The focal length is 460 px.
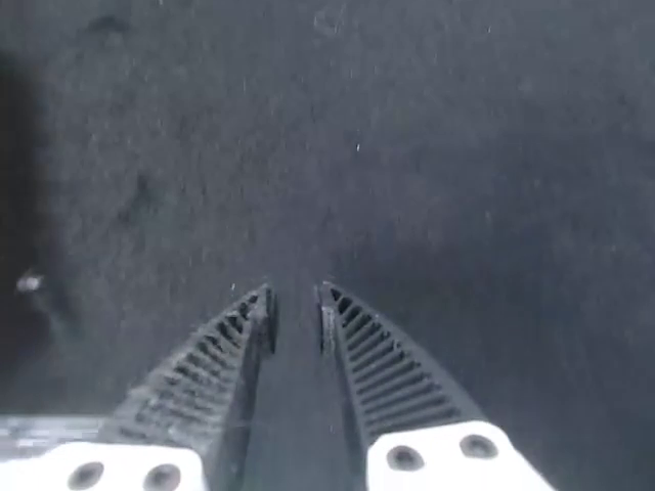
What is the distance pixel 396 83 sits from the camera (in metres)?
0.20

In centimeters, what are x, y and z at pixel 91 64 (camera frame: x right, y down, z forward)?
(-9.6, -7.2, 19.4)

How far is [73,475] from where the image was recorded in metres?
0.07

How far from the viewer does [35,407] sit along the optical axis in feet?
0.55

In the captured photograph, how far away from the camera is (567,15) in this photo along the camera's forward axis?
8.45 inches

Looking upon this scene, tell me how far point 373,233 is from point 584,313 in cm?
9.0

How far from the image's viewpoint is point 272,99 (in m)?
0.20

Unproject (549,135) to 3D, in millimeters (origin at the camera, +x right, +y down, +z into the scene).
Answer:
(98, -45, 201)

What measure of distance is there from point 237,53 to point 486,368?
164 mm

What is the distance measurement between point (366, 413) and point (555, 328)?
0.13 m

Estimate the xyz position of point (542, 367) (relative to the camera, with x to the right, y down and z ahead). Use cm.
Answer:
(8.6, 5.0, 18.0)

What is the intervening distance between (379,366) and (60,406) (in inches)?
5.09

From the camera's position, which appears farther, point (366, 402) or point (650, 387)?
point (650, 387)

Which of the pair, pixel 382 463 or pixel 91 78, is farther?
pixel 91 78

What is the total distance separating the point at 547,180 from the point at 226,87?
0.461ft

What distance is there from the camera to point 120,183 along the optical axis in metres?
0.18

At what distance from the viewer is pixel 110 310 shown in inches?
6.86

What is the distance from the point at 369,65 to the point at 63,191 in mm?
136

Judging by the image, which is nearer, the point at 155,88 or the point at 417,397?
the point at 417,397

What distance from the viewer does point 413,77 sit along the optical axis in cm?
20.3

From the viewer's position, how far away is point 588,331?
0.18 metres
